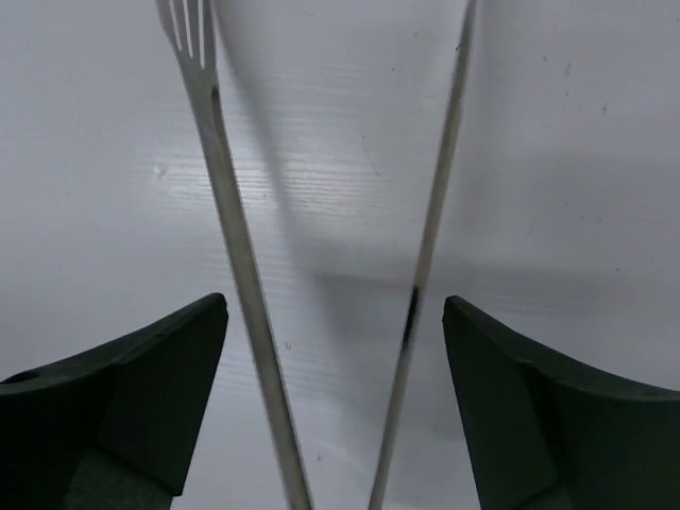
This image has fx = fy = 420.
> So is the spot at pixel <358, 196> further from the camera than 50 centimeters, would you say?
Nope.
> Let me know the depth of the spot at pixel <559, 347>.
19.0 centimeters.
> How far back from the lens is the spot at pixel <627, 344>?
18.6 centimeters.
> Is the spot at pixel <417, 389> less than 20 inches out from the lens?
Yep.
